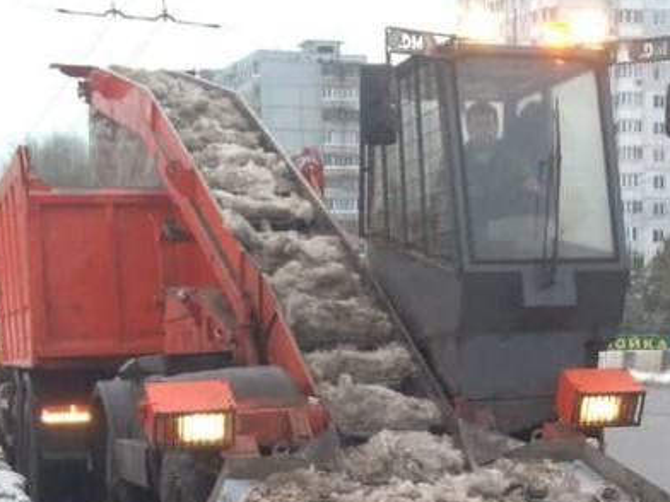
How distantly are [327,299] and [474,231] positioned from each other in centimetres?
124

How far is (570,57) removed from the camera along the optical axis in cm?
703

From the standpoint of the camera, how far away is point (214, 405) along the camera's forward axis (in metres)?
6.16

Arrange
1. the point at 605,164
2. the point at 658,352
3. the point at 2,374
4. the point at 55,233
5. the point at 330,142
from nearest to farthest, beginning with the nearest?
the point at 605,164 → the point at 55,233 → the point at 2,374 → the point at 658,352 → the point at 330,142

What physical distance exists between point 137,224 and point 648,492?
541 cm

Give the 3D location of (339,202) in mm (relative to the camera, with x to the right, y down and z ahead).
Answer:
(33, -369, 9709)

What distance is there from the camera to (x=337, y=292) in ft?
25.6

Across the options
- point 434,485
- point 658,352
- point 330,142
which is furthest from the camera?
point 330,142

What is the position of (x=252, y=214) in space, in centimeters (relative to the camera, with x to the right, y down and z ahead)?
(-55, -24, 845)

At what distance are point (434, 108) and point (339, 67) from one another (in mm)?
21998

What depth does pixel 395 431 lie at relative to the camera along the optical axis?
260 inches

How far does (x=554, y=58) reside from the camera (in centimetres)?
703

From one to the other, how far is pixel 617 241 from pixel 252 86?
39.8 metres

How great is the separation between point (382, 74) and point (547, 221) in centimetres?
118

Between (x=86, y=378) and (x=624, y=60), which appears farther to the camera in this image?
(x=86, y=378)

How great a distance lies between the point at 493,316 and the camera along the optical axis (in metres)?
6.79

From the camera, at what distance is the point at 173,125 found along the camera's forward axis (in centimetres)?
948

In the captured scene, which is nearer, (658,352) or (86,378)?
(86,378)

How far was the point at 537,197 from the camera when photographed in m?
6.85

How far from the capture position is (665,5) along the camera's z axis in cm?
7067

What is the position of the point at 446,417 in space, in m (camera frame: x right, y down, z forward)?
(0.60, 0.89, 6.77)

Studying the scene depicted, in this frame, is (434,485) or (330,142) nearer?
(434,485)

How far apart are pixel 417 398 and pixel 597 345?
3.43ft
